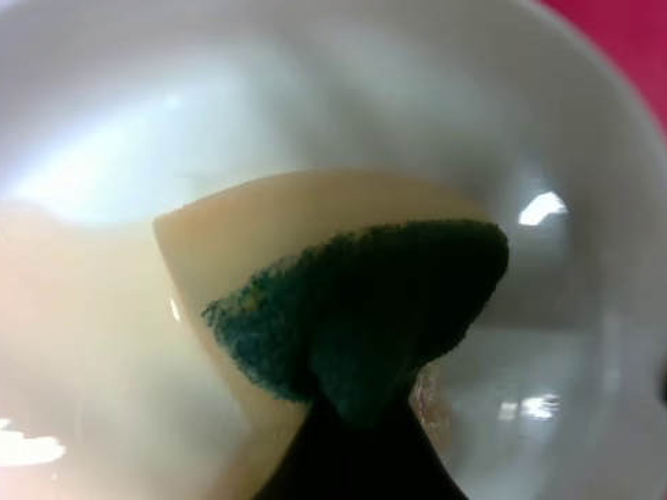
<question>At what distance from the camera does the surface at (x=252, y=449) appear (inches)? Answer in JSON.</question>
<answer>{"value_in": 3.9}</answer>
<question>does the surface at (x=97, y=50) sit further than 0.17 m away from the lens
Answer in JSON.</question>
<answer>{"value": false}</answer>
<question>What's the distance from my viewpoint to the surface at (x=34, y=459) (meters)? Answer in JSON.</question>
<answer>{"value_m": 0.089}</answer>
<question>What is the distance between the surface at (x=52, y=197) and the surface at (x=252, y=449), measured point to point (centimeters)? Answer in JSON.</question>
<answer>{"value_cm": 6.4}</answer>
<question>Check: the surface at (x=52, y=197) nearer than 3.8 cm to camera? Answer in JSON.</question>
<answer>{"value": false}</answer>
